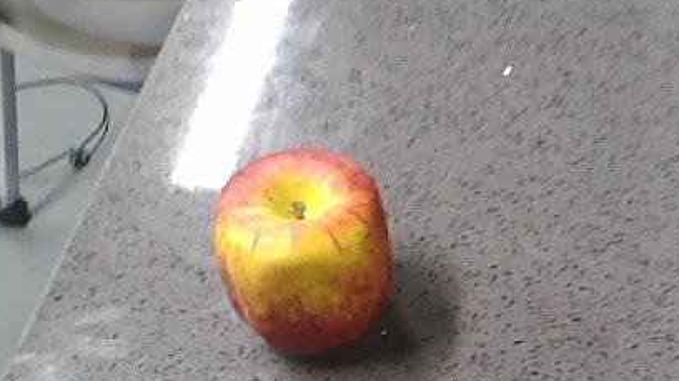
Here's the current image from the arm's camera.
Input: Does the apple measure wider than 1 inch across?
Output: Yes
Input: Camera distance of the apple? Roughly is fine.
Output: Around 12 inches
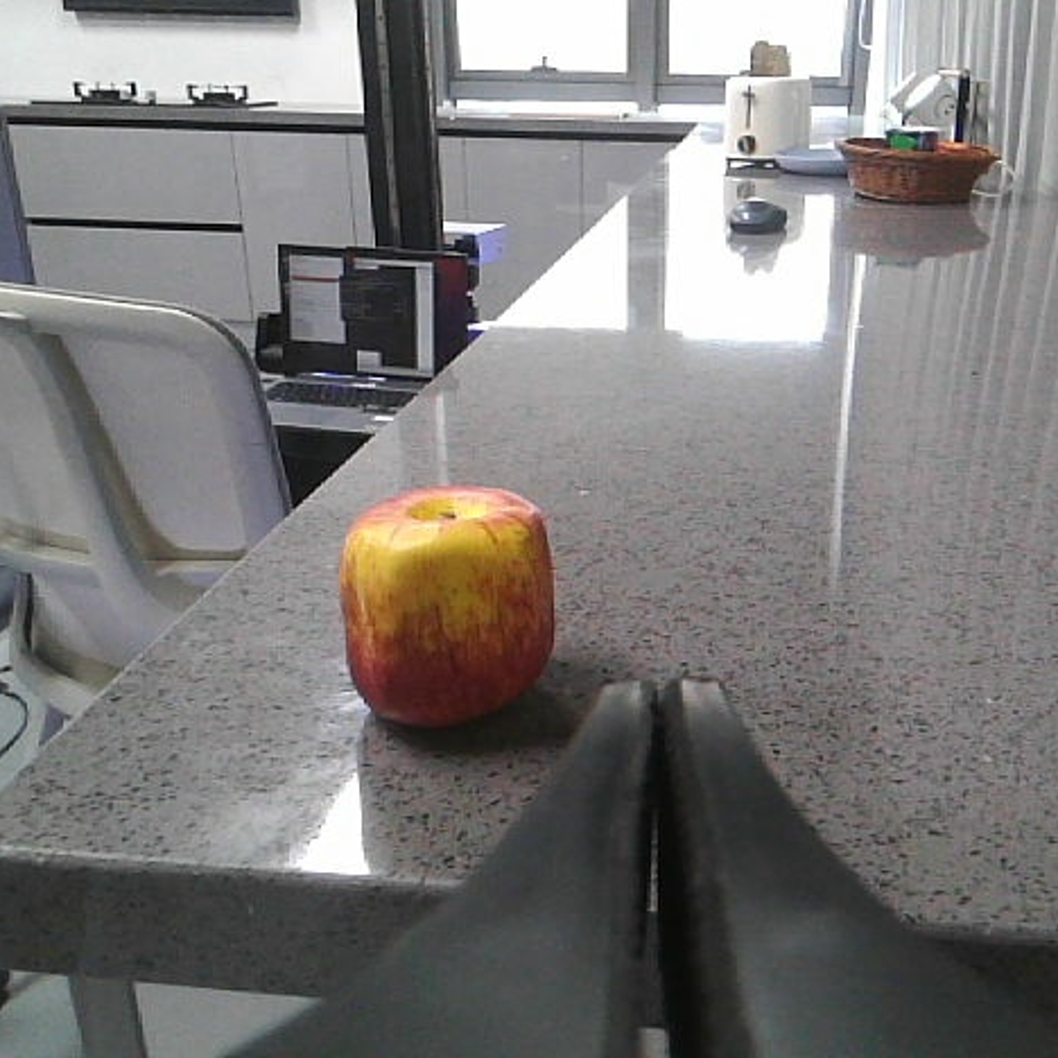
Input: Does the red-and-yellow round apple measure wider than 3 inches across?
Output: No
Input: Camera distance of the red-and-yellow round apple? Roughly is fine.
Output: Around 13 inches
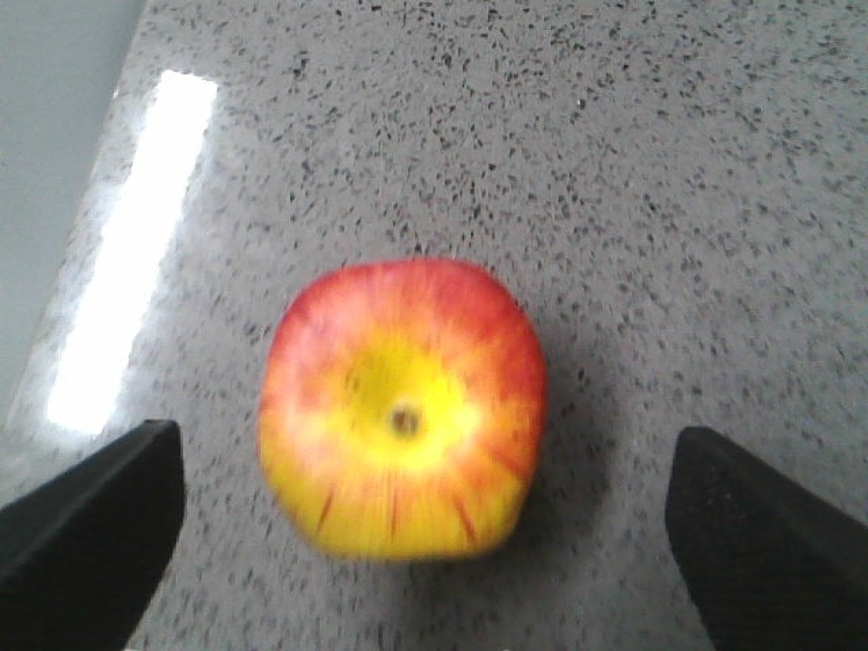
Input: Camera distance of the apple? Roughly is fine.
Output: Around 6 inches
